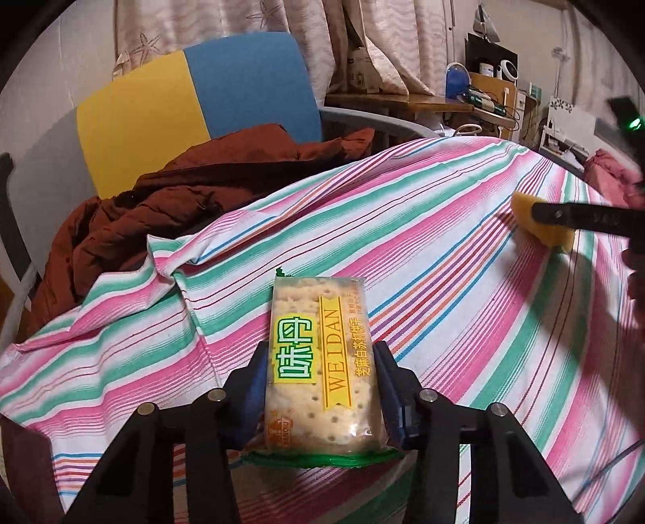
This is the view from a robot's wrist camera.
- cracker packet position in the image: 321,363
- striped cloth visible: Yes.
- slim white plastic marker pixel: Slim white plastic marker not found.
